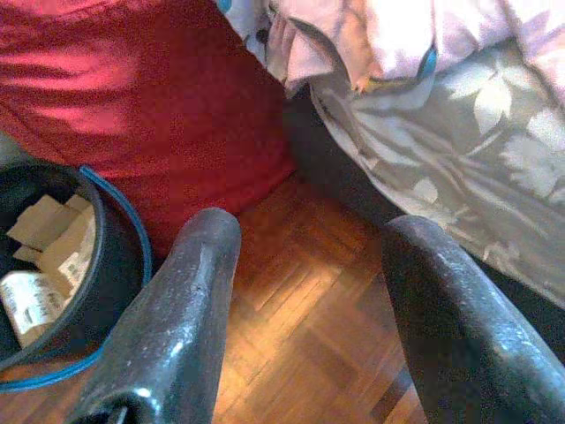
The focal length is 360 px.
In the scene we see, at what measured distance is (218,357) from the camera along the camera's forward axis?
0.245 feet

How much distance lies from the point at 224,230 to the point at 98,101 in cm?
43.2

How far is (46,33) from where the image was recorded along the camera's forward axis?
1.156 feet

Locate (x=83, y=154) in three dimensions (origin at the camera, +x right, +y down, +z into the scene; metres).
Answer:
(-0.277, -0.082, 0.473)

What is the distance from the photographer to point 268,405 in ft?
1.938

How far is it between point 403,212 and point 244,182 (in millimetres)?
301

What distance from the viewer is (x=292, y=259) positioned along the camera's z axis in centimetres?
67.5

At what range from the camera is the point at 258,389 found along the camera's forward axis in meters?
0.603

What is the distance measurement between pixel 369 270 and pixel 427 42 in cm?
44.0

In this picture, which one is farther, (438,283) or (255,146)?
(255,146)

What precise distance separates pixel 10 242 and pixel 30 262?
48 mm

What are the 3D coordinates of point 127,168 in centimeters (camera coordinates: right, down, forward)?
(-23.4, -6.8, 51.4)

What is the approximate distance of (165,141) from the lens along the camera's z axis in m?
0.523

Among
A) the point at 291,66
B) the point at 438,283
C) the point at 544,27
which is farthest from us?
the point at 291,66

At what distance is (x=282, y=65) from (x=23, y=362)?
48.2cm

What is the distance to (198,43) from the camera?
0.467m

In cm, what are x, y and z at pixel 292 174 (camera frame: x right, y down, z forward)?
(1.0, -8.3, 73.3)

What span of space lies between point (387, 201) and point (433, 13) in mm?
302

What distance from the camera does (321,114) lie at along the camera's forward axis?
1.572 feet

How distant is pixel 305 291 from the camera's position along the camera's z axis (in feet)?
2.134

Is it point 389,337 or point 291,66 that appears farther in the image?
point 389,337

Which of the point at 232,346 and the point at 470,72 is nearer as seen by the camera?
the point at 470,72

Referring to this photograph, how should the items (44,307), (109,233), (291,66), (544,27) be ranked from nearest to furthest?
(544,27) → (291,66) → (109,233) → (44,307)
